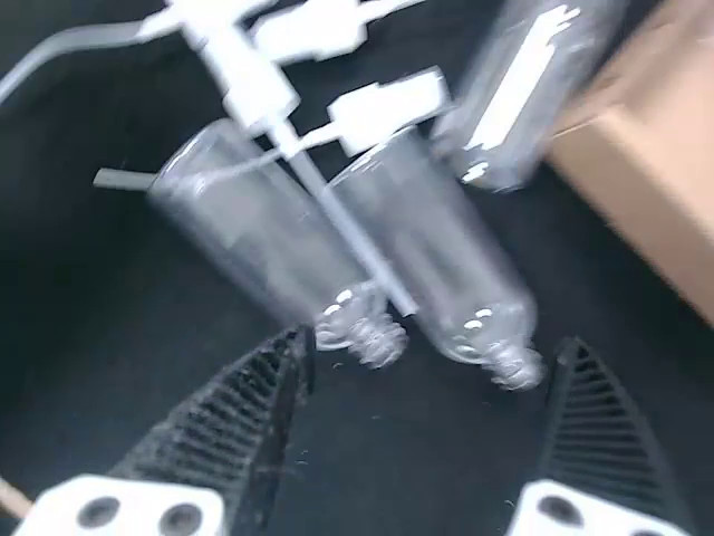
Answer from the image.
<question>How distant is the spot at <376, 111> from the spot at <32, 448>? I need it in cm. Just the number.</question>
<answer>20.9</answer>
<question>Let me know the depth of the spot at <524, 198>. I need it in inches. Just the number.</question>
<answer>9.0</answer>
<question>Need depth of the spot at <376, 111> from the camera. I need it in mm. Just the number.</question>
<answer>218</answer>
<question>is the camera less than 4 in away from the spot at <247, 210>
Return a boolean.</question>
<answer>False</answer>
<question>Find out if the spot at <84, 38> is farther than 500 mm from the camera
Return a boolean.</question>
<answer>False</answer>
